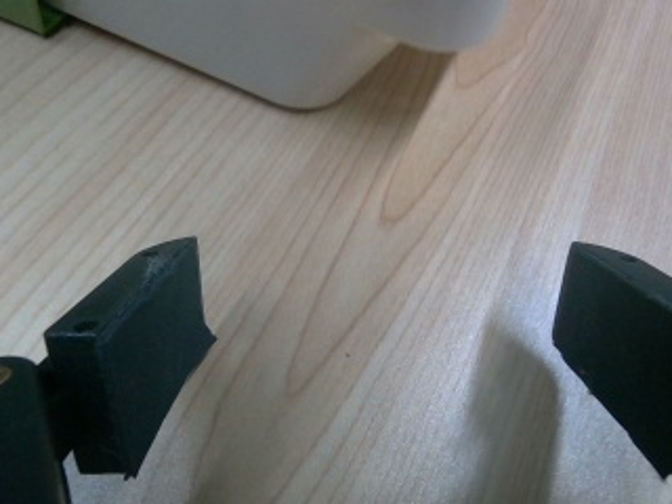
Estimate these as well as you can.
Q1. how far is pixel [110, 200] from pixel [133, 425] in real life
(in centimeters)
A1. 7.5

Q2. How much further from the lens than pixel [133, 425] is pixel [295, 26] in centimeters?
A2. 4.4

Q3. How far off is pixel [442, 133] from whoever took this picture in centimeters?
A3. 13.6

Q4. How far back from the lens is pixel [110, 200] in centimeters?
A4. 12.2

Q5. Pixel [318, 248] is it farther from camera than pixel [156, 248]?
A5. yes

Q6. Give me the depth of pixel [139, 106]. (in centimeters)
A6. 13.9

